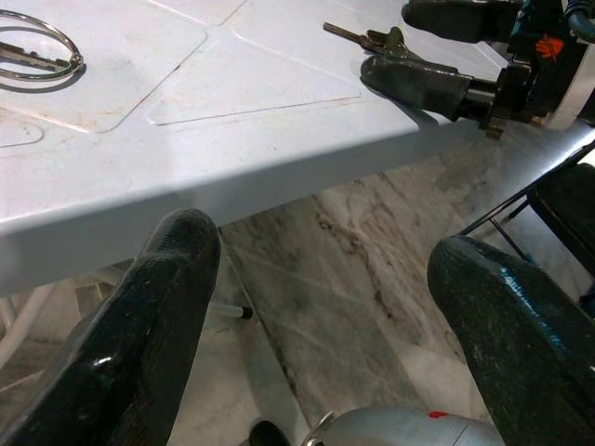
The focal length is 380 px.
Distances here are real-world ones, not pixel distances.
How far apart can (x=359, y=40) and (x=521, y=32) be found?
0.107m

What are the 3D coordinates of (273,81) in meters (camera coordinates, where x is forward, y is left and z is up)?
(0.211, 0.017, 0.081)

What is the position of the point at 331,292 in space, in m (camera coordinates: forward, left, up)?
(1.017, -0.072, -0.179)

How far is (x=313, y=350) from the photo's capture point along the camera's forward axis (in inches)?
35.81

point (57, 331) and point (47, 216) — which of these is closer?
point (47, 216)

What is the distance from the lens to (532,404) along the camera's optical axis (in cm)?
6.5

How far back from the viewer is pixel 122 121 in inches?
6.14

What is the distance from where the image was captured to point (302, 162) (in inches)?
7.36

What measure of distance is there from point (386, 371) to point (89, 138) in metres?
0.944

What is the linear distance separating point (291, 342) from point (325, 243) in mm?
317

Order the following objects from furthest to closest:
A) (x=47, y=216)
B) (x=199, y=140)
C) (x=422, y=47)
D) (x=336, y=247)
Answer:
(x=336, y=247) → (x=422, y=47) → (x=199, y=140) → (x=47, y=216)

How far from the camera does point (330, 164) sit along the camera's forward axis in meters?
0.204

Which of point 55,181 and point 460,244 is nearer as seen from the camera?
point 460,244

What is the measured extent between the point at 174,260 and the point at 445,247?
6.4 centimetres

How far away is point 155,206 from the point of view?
0.146m

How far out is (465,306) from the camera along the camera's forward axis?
3.32 inches

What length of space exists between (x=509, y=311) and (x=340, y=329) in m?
0.933

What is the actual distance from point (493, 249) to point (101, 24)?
20.5cm

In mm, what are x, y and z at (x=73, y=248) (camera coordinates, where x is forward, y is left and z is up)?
(135, 84, -8)

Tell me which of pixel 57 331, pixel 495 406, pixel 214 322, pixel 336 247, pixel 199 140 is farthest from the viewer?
pixel 336 247

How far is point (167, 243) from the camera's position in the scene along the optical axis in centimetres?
7.9

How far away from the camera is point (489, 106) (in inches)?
8.62

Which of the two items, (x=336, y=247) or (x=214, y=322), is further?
(x=336, y=247)
